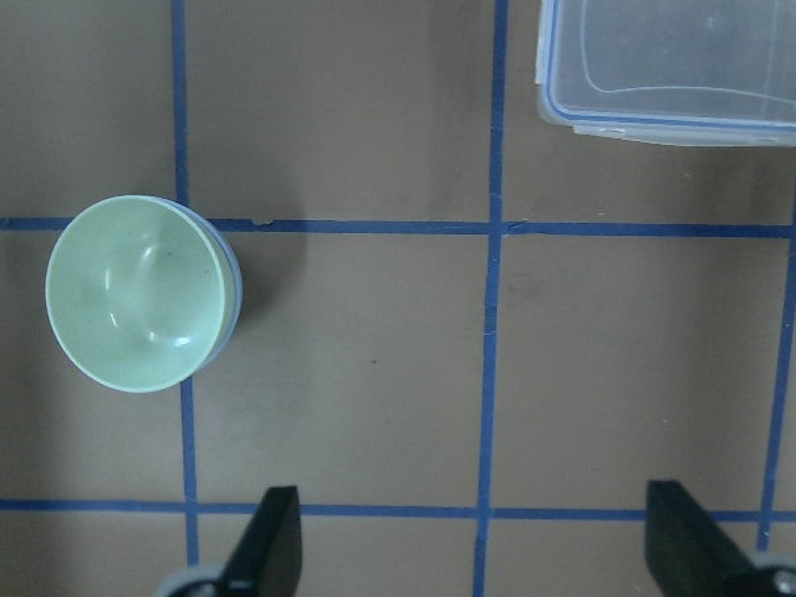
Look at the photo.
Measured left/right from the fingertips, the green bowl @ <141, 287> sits 24cm left.
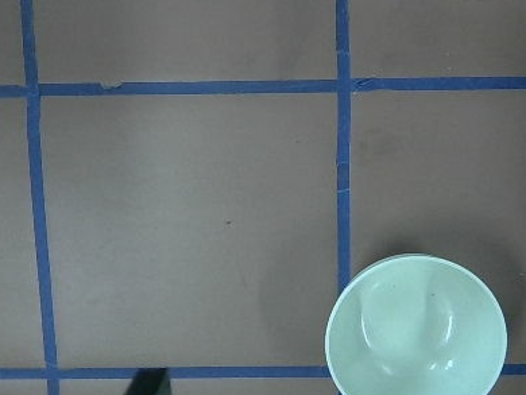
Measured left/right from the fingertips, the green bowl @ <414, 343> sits 7cm right.
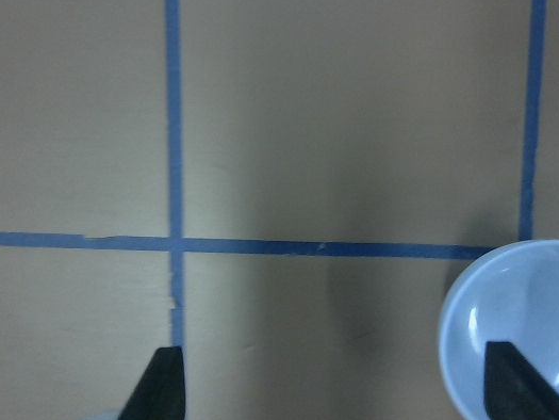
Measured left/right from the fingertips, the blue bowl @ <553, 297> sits 16cm right.
